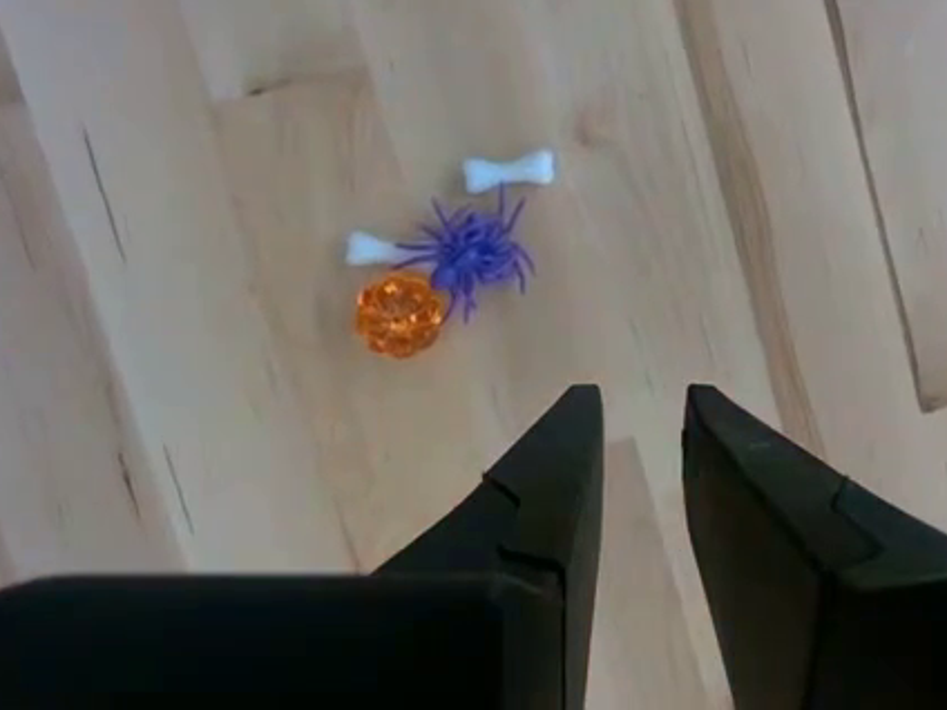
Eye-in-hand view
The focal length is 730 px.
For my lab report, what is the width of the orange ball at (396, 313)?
2.4 cm

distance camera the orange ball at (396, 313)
19.5 cm

